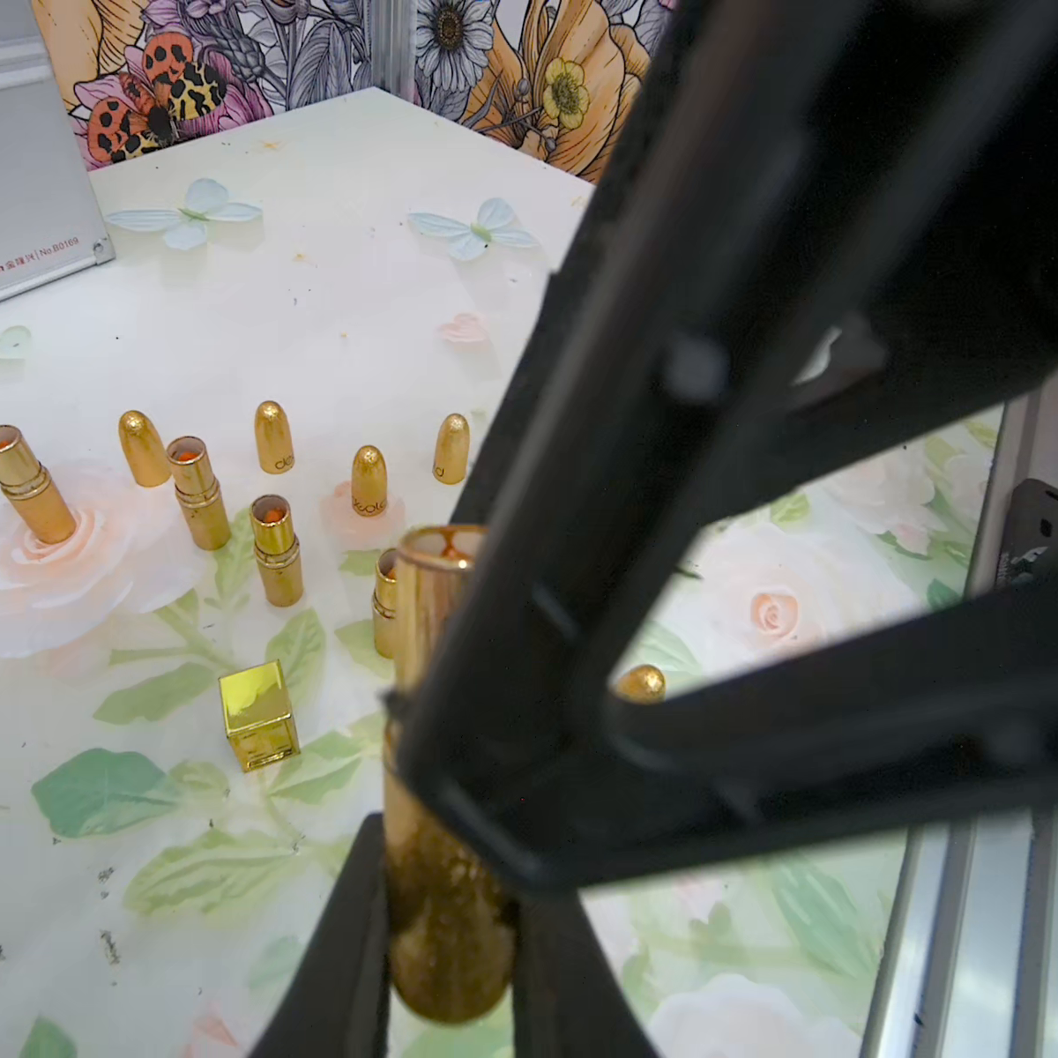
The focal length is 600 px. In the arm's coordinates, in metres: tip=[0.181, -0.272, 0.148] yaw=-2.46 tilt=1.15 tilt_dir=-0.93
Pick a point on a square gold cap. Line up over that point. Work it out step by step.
Square gold cap: at (259, 719)
Spot straight below the gripper: (416, 945)
Gap right in the picture ~ -0.062 m
Gap up in the picture ~ 0.062 m
Picture right, in the arm's axes = (cos(yaw), sin(yaw)) = (cos(-2.46), sin(-2.46)) = (-0.777, -0.630)
Picture up, in the arm's axes = (-sin(yaw), cos(yaw)) = (0.630, -0.777)
Move = gap right * picture right + gap up * picture up = -0.062 * (-0.777, -0.630) + 0.062 * (0.630, -0.777) = (0.087, -0.009) m
Target = tip + move = (0.181, -0.272) + (0.087, -0.009) = (0.268, -0.281) m
Length of the move = sqrt(0.087**2 + (-0.009)**2) = 0.087 m
Lined up to begin with (within 0.02 m)? 0.087 >= 0.02, so no
